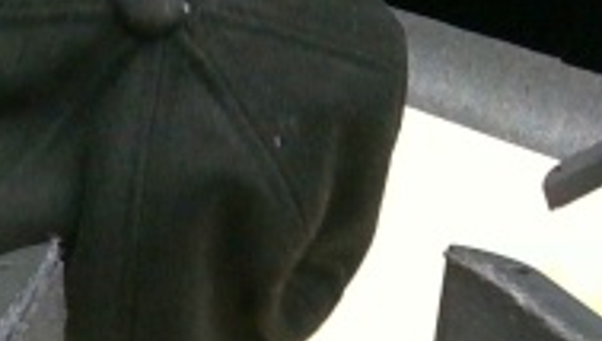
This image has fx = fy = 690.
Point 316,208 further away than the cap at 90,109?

yep

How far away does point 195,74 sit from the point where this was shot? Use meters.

0.183 m

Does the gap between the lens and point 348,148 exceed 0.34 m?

nope

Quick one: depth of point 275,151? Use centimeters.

19.6 cm

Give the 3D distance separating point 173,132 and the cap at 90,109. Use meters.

0.023 m

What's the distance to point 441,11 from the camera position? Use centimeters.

158.4 cm

